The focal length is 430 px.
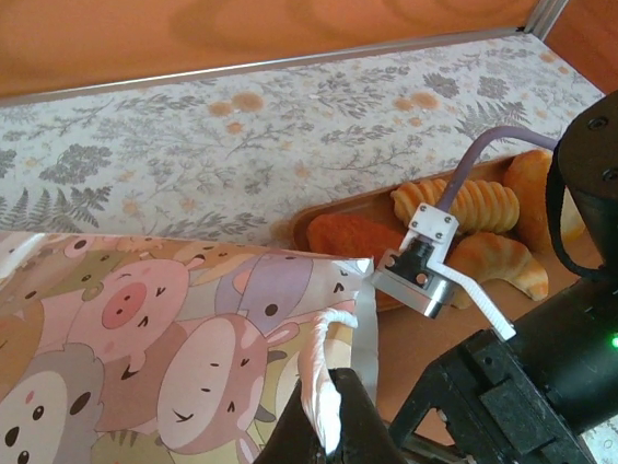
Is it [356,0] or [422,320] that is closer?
[422,320]

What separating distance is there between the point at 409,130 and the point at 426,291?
1.349 ft

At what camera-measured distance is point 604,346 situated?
0.566 feet

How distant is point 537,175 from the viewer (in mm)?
483

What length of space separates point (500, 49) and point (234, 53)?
1.557ft

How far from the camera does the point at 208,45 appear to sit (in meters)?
0.60

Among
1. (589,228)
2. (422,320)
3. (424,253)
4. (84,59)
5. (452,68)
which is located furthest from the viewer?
(452,68)

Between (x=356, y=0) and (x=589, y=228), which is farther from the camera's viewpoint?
(x=356, y=0)

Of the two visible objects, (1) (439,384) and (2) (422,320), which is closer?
(1) (439,384)

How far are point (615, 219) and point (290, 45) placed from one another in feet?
1.99

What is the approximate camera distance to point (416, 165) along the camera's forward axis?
1.789 ft

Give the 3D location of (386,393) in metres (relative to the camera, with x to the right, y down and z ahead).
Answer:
(0.067, 0.140, 0.364)

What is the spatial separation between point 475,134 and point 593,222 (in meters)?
0.49

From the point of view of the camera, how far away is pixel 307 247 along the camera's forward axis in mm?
441

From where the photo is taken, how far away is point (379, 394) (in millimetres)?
362

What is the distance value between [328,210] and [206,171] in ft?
0.48

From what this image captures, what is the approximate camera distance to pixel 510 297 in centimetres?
44.1

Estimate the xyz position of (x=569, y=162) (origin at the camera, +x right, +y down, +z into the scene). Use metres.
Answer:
(0.094, -0.025, 0.150)

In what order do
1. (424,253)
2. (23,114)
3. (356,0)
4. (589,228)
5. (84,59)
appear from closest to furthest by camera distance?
1. (589,228)
2. (424,253)
3. (23,114)
4. (84,59)
5. (356,0)

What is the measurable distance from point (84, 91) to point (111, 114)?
0.185 ft

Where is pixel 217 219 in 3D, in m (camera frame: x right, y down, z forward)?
(-0.096, -0.013, 0.451)

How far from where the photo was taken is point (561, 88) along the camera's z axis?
71.2 centimetres

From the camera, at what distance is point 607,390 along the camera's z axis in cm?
17.1
